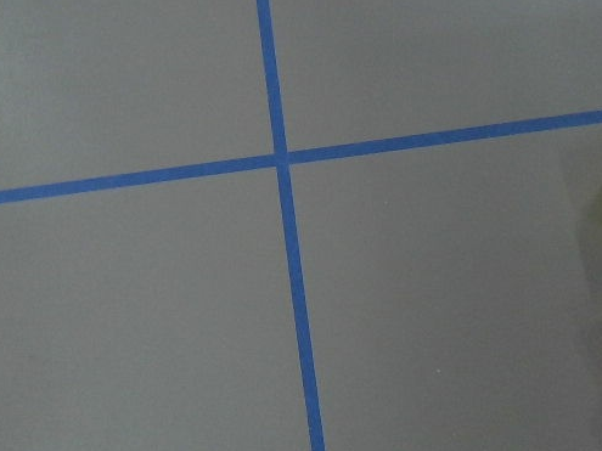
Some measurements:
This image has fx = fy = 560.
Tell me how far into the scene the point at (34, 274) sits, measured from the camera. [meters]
0.447
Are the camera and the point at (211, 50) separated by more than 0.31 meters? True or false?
True
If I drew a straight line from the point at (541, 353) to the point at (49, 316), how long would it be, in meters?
0.382
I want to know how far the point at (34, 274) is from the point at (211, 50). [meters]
0.230
